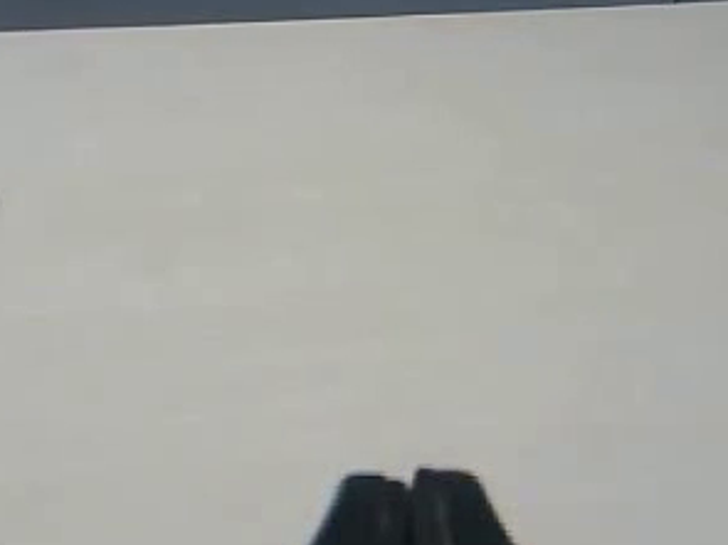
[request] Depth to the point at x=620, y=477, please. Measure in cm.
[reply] 38.8 cm.
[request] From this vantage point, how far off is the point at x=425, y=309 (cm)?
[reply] 46.0 cm.
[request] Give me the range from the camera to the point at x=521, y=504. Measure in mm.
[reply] 378 mm.
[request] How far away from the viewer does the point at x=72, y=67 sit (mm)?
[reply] 626 mm.
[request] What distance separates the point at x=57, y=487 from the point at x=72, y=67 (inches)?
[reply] 11.8 in.
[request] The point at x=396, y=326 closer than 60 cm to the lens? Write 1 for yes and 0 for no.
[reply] 1
